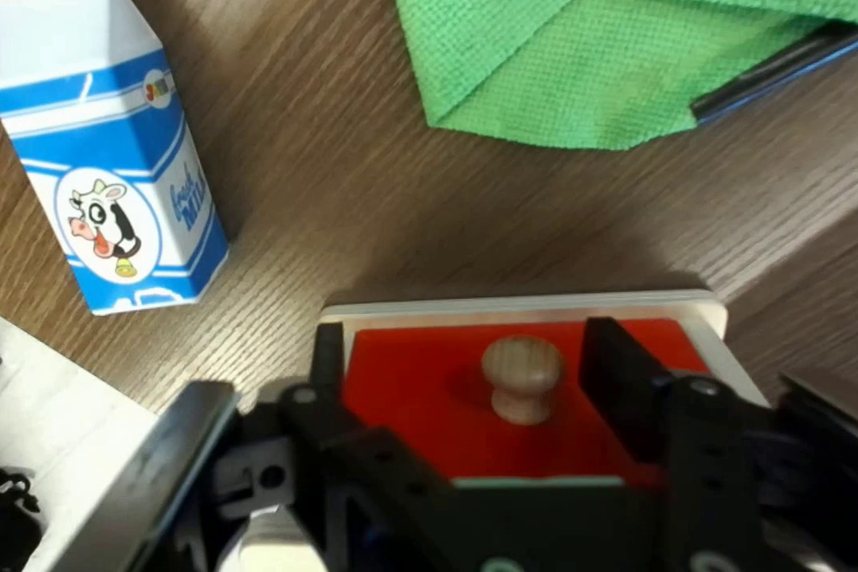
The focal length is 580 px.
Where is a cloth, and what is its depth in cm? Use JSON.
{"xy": [546, 72], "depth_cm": 17.9}
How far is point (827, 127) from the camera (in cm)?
17.9
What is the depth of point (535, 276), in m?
0.219
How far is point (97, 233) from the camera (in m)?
0.183
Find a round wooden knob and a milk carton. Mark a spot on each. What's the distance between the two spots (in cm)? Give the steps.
Round wooden knob: at (521, 359), depth ≈ 16.4 cm
Milk carton: at (79, 78), depth ≈ 16.1 cm
Offset in the image plane ≈ 14.5 cm
Depth offset = 16.4 - 16.1 = 0.3 cm
Total distance = √(offset in the image plane² + depth offset²) = √(14.5² + 0.3²) = 14.5 cm
